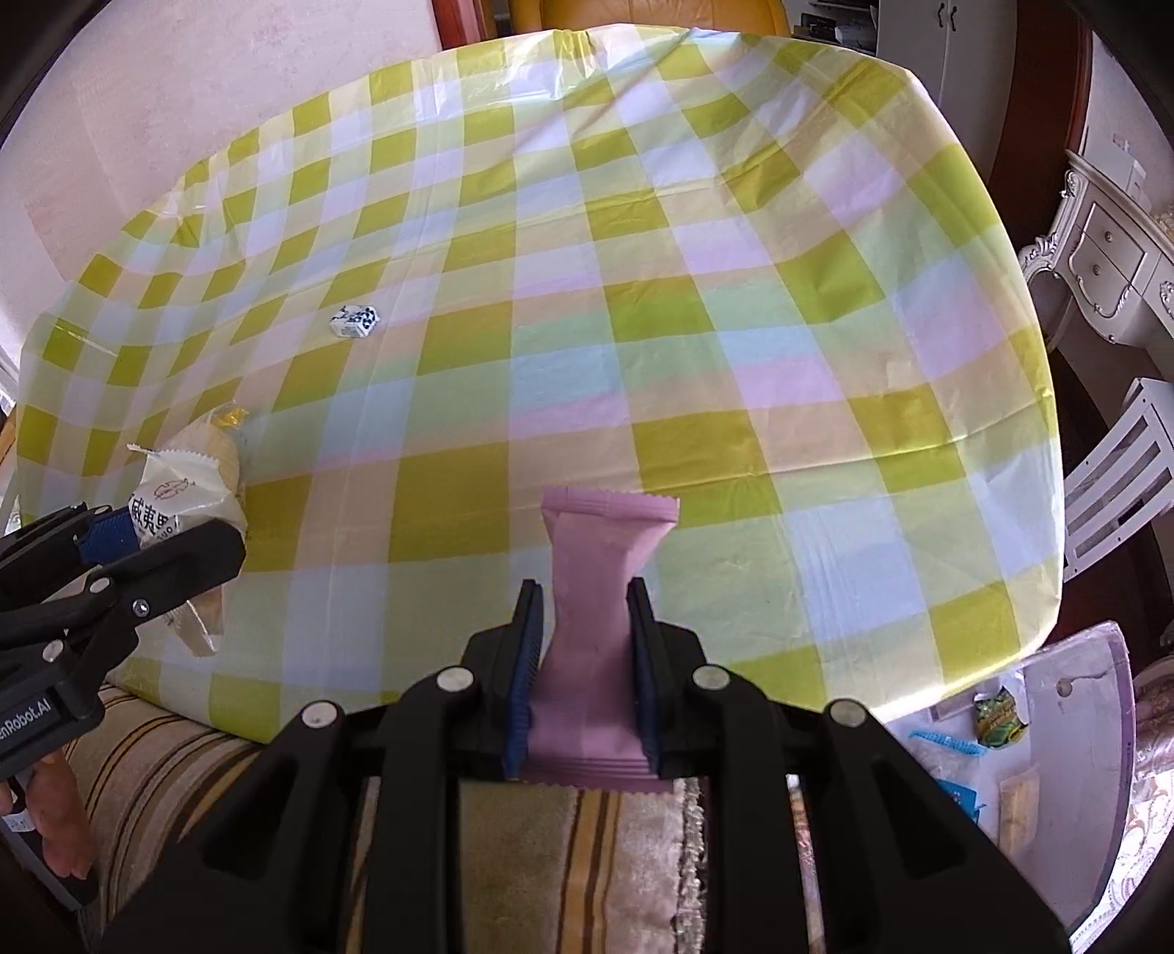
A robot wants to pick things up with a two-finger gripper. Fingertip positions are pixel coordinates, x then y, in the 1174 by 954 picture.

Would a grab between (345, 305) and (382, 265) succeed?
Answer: No

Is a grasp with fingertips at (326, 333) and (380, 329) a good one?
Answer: Yes

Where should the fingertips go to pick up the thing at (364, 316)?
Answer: [[325, 342], [390, 310]]

